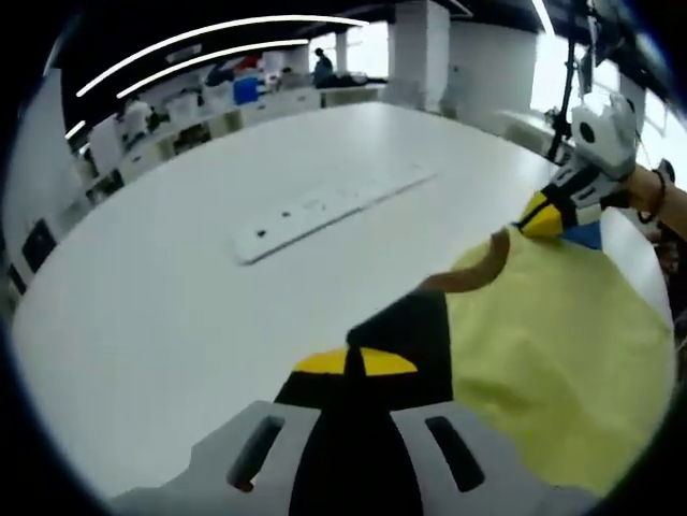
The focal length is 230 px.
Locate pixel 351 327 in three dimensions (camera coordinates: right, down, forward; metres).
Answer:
(0.000, 0.047, 0.138)

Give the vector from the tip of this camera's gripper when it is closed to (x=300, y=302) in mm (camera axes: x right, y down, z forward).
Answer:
(-34, -16, 28)

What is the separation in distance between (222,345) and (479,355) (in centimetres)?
16.1

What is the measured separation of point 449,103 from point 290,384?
3.610 m

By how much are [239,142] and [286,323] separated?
511 millimetres

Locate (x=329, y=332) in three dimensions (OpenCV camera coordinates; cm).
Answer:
(-1.5, 5.0, 13.6)

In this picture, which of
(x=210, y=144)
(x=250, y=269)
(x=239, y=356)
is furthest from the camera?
(x=210, y=144)

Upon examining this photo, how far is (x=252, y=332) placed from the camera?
0.441ft

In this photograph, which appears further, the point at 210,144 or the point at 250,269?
the point at 210,144

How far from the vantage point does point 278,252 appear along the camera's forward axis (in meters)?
0.189

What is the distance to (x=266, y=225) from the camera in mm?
215

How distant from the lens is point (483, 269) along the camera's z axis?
0.500 ft

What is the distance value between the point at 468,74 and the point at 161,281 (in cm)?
507.3

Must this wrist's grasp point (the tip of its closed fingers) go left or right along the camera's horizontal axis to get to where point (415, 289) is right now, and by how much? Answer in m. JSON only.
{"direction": "right", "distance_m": 0.043}

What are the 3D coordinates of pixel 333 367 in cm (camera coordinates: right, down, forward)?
(-0.8, 4.9, 8.8)

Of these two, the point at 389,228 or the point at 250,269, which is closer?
the point at 250,269

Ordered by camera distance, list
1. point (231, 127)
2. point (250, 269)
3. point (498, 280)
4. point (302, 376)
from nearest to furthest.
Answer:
point (302, 376) < point (498, 280) < point (250, 269) < point (231, 127)

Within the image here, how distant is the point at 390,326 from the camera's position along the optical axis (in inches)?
4.79

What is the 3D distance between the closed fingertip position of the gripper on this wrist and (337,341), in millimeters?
11

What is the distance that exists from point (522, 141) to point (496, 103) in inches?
110.17

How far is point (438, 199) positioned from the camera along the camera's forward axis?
245mm

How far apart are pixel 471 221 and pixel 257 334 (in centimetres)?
22.2

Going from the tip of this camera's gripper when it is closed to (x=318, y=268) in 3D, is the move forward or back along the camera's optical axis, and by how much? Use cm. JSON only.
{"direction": "forward", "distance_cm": 5.2}

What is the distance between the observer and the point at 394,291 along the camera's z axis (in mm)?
158

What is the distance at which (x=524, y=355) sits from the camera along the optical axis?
0.104m

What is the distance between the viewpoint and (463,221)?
215mm

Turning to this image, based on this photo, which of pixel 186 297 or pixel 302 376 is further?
pixel 186 297
